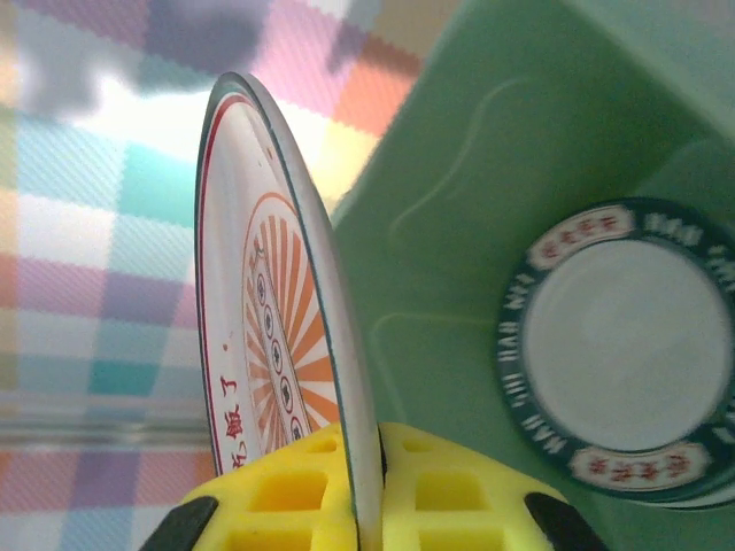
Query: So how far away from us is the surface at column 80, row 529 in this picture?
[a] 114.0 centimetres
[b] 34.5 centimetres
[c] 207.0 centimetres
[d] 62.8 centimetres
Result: d
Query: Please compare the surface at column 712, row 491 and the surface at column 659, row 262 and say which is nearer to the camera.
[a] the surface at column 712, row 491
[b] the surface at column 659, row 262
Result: a
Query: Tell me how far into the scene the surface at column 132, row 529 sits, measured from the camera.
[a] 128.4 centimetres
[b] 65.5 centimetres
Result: b
